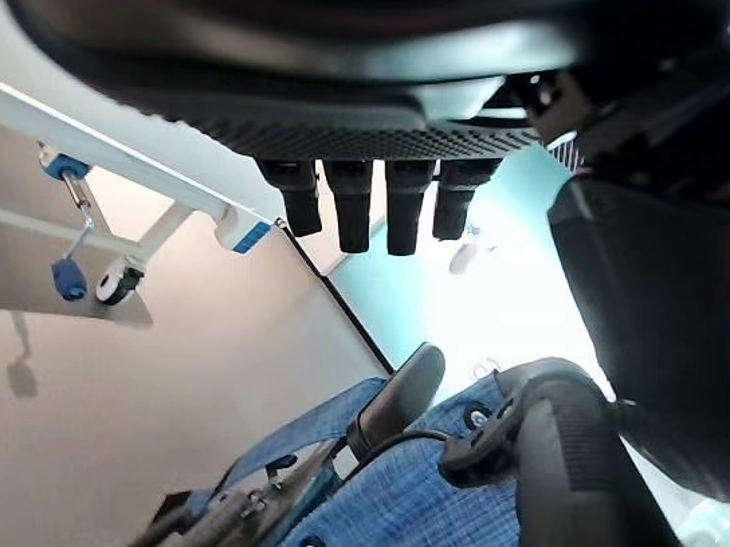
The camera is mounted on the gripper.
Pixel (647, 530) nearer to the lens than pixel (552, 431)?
Yes.
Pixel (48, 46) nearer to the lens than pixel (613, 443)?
Yes.
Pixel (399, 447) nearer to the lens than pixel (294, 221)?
No.
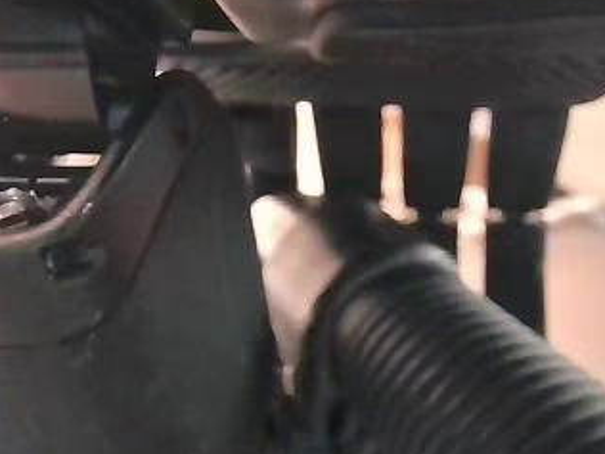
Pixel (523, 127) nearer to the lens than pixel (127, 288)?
No.
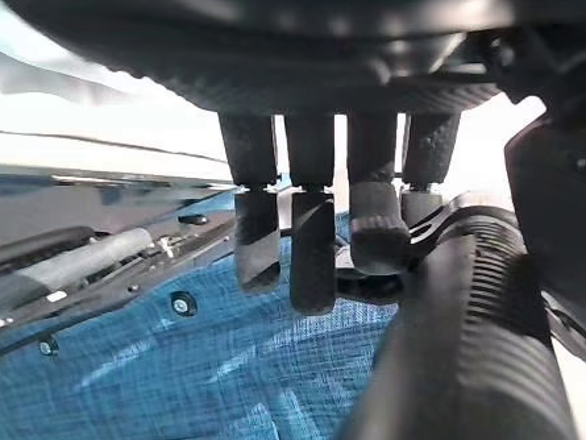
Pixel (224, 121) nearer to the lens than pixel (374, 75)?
No.
